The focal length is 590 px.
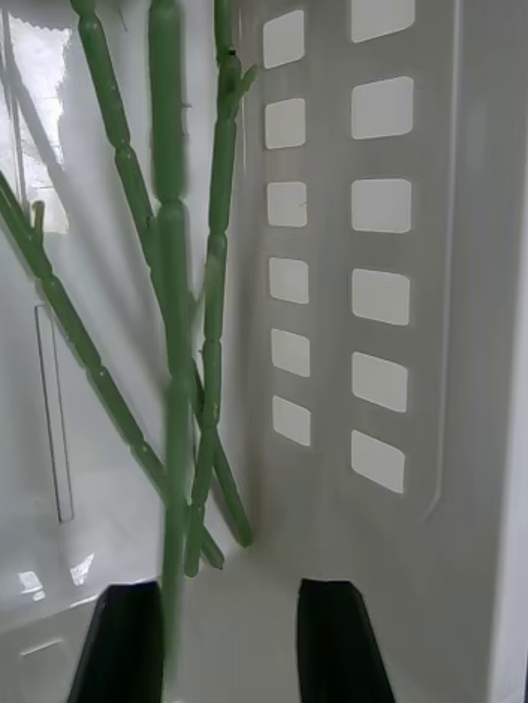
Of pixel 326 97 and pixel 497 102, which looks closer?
pixel 497 102

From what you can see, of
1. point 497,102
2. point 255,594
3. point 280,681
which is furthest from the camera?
point 255,594

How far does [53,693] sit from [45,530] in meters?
0.046

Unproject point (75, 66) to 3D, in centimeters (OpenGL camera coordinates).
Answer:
(-5.5, 8.4, -16.3)

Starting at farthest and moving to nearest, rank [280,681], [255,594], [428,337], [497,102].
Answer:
[255,594]
[280,681]
[428,337]
[497,102]

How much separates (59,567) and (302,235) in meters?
0.135

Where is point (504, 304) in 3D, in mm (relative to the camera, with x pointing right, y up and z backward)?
(54, 11, -137)

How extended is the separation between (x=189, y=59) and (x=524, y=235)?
11.7cm

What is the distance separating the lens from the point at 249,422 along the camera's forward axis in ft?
0.730

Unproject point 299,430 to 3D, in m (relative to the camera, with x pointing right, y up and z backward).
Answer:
(0.012, -0.026, -0.204)

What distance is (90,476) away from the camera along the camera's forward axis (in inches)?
7.66

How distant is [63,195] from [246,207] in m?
0.062

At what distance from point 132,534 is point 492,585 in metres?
0.116

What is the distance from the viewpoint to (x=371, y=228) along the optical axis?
0.162m

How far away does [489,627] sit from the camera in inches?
6.24

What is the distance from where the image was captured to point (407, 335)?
16.0cm

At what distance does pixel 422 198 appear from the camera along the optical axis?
14.7 centimetres

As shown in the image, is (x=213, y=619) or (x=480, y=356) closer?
(x=480, y=356)

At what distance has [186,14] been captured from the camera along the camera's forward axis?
17.7 cm

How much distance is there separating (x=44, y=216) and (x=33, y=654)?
137 mm

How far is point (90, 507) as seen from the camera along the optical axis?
7.77 inches

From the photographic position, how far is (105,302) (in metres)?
0.184
